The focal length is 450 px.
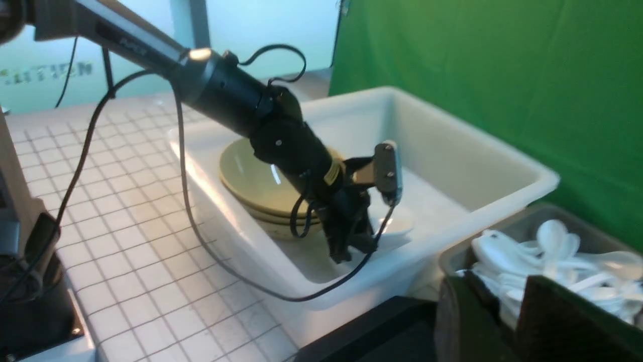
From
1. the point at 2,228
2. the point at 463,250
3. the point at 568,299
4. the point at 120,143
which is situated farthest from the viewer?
the point at 120,143

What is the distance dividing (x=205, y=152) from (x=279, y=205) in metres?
0.158

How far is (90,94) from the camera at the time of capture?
1106mm

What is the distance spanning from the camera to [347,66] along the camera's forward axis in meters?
1.093

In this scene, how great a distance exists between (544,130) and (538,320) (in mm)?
712

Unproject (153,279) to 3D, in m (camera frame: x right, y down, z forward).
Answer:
(-0.251, 0.129, 0.650)

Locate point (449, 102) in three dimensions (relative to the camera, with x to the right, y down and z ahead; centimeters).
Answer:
(22.7, -16.6, 87.5)

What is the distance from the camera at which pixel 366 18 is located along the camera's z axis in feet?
3.247

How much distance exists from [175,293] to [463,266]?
404mm

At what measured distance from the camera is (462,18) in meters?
0.801

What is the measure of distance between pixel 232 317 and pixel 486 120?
0.547 m

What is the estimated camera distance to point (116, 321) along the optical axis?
58.9 cm

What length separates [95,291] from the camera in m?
0.621

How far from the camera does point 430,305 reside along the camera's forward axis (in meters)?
0.655

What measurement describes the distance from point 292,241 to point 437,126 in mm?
358

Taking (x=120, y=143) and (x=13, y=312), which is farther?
(x=120, y=143)

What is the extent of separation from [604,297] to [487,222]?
17.3cm

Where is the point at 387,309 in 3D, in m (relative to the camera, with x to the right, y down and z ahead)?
(0.077, 0.163, 0.619)

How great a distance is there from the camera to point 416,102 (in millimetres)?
900

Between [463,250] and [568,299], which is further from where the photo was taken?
[463,250]

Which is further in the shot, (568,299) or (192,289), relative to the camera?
(192,289)

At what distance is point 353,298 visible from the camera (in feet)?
1.822

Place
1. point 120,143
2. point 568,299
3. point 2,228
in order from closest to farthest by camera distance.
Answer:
point 568,299
point 2,228
point 120,143
